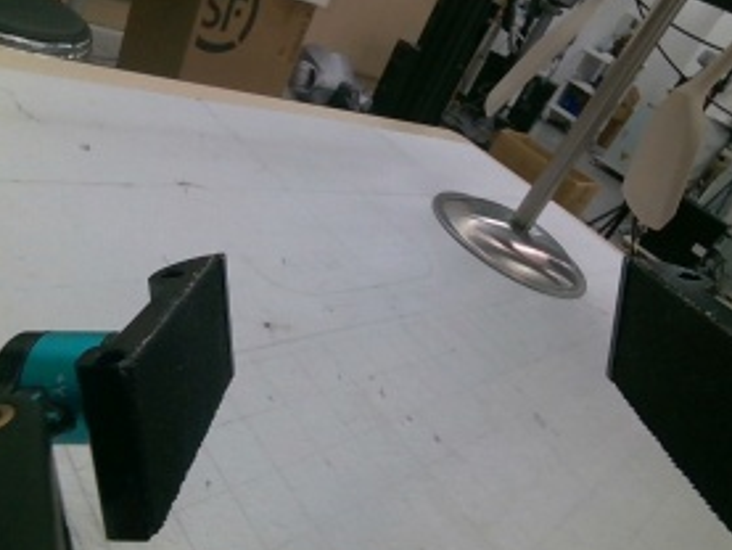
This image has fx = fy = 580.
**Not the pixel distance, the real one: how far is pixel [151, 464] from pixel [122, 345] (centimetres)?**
1.4 cm

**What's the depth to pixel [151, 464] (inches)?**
2.6 in

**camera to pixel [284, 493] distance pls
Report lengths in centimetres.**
19.4 cm

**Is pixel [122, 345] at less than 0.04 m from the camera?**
no

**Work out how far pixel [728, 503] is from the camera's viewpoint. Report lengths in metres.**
0.076 m

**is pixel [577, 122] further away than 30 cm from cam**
yes

